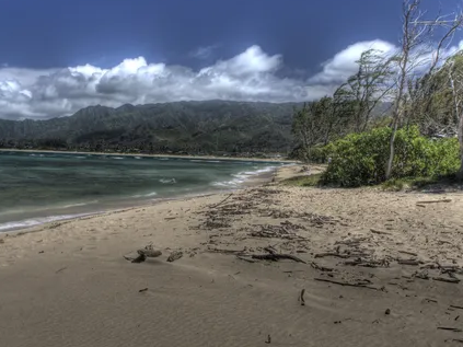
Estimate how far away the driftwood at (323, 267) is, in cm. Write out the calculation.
Edges: (309, 263), (333, 270)
Physical span ≈ 38.8 cm
Span in the image = √((333 - 309)² + (270 - 263)²) = 25 px
Focal length ≈ 370 px
Depth = focal length · physical span / span in the image = 370 · 38.8 / 25 = 574.2 cm
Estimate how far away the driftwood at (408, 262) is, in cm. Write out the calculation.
Edges: (397, 261), (420, 261)
Physical span ≈ 37.1 cm
Span in the image = 420 - 397 = 23 px
Depth = focal length · physical span / span in the image = 370 · 37.1 / 23 = 596.8 cm
